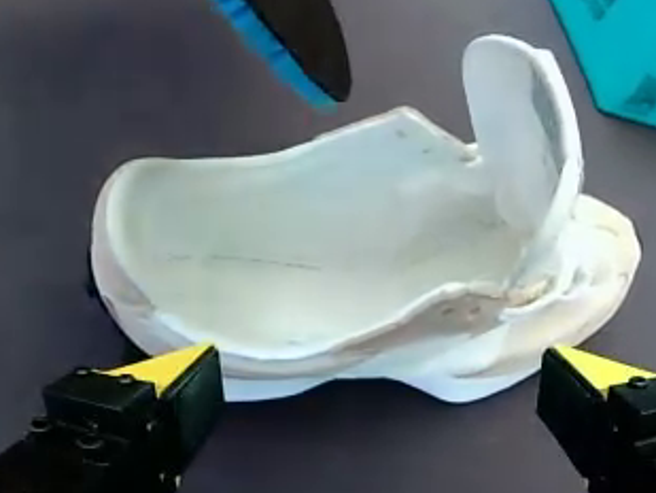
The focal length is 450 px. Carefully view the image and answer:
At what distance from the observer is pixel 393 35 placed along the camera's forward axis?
34.7 cm

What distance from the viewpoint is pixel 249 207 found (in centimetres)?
17.5

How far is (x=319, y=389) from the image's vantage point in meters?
0.224

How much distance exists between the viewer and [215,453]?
20.3cm

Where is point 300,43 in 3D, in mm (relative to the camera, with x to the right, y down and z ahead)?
(-7, -42, 86)

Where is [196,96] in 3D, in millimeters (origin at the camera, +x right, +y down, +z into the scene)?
(-94, -101, 291)

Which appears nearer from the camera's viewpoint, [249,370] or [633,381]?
[633,381]

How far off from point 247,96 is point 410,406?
0.225 m

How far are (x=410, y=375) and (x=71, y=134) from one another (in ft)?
0.854

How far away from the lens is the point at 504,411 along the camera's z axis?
228 mm

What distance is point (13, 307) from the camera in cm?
21.4

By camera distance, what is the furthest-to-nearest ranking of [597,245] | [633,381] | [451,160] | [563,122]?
[597,245], [451,160], [563,122], [633,381]

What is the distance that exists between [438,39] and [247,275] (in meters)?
0.292

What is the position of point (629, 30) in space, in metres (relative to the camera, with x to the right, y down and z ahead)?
(0.267, -0.187, 0.298)

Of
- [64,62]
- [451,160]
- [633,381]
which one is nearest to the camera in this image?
[633,381]

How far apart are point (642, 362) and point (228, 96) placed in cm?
34.5

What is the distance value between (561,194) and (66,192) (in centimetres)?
26.9

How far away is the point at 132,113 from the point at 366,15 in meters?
0.215

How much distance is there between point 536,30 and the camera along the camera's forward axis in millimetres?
388

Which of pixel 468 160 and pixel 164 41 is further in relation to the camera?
pixel 164 41

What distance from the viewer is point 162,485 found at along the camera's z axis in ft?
0.253

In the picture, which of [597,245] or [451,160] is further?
[597,245]

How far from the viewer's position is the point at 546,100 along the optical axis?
10.6cm
